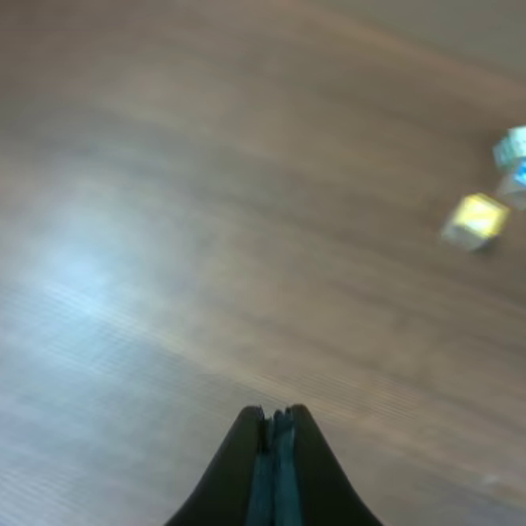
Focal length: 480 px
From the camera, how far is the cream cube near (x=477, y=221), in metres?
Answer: 0.391 m or so.
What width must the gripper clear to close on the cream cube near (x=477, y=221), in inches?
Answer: 1.5 in wide.
